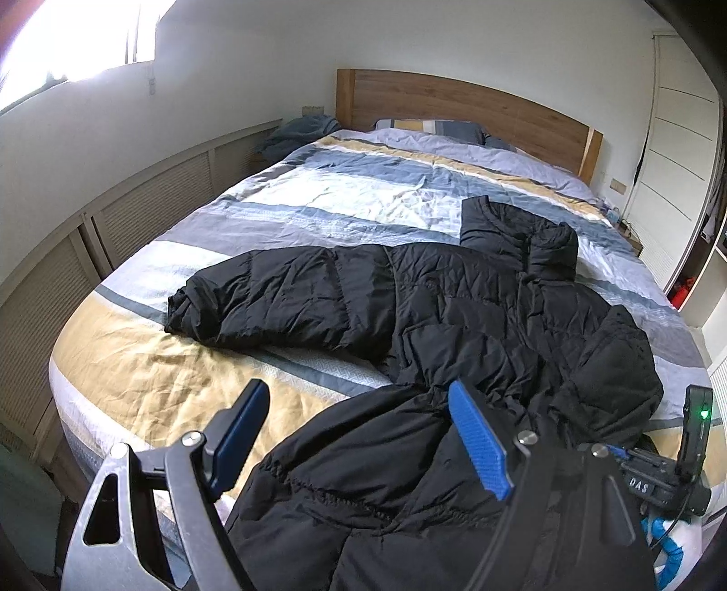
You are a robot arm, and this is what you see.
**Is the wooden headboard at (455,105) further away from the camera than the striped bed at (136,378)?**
Yes.

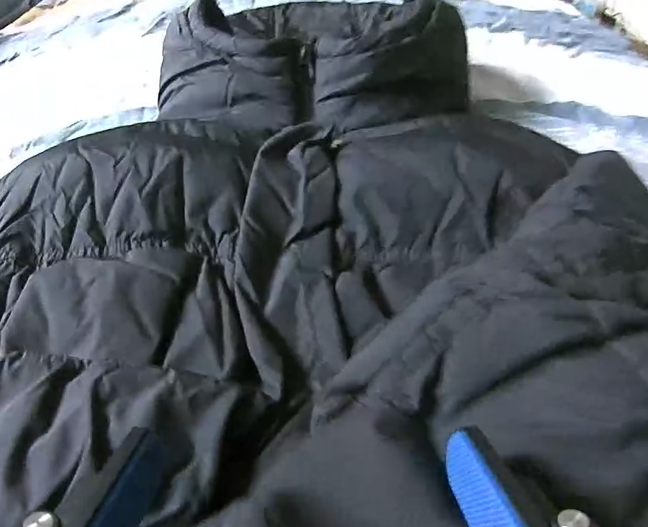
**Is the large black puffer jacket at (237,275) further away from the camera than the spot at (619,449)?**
Yes.

